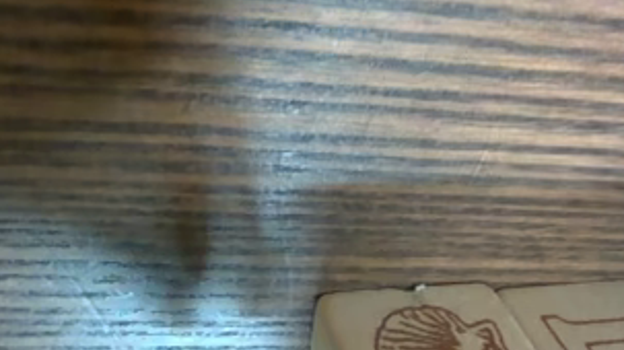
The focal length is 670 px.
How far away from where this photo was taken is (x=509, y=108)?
95 mm

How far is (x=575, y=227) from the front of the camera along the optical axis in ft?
0.360

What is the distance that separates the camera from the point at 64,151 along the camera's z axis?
0.083 meters

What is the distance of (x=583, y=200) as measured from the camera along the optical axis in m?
0.107

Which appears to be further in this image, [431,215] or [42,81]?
[431,215]

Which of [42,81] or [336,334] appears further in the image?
[336,334]

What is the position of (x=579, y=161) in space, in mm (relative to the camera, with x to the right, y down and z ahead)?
(39, -2, 103)

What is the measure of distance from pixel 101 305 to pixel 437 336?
5.0cm

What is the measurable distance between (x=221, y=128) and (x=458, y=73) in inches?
1.25

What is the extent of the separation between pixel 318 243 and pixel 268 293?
0.45 inches

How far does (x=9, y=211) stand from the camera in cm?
8.5

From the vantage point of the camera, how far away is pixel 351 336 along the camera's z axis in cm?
9.8

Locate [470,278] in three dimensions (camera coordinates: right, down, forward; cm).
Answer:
(2.5, 1.7, 11.1)

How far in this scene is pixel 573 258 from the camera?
113 mm

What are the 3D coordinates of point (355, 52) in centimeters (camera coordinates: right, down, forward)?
(0.5, -1.5, 8.5)

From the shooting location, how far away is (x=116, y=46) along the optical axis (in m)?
0.077

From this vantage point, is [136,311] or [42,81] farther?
[136,311]

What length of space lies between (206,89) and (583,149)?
56 millimetres

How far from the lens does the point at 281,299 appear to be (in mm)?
104

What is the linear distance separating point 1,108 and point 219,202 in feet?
0.102

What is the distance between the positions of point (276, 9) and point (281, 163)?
0.021m
